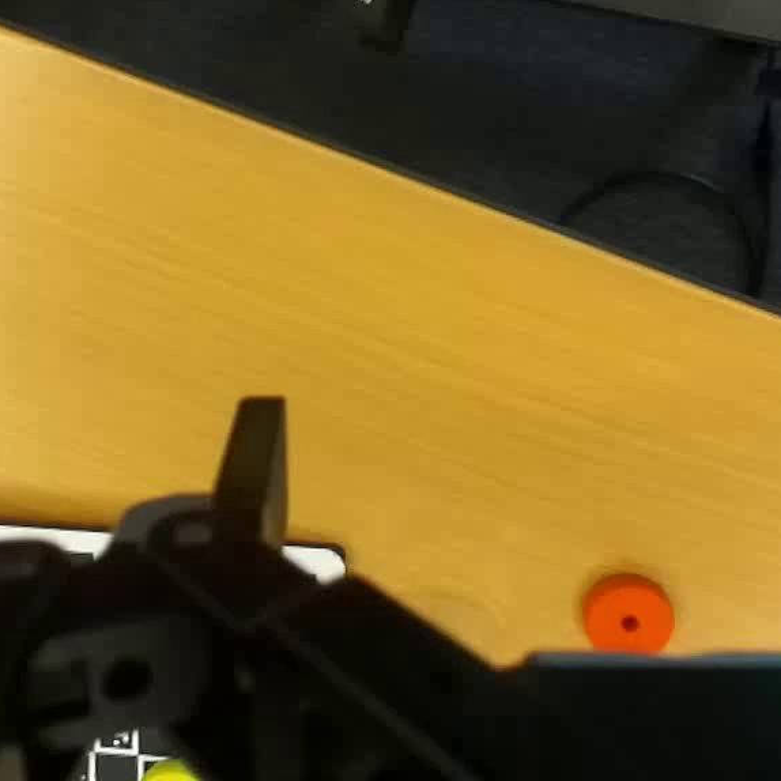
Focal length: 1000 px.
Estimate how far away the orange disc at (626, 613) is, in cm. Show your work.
Physical span ~ 3.8 cm
Edge pixels: (580, 613), (674, 613)
Span in the image = 674 - 580 = 94 px
Distance from the camera = focal length * physical span / span in the image = 1000 * 3.8 / 94 = 40.4 cm
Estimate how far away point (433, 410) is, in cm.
41.7
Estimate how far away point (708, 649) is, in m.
0.426
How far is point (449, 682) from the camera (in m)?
0.085
